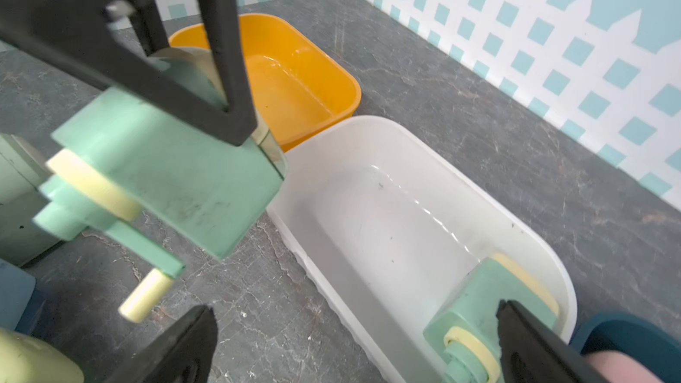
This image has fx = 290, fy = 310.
How much left-right adjustment before the fingers are lined up with the yellow tray at pixel (306, 92) in mm? Number only. Positive means right.
Answer: -72
how far ahead of the gripper tips is the yellow tray at pixel (306, 92) along its axis
Answer in mm. Number only.
Answer: 353
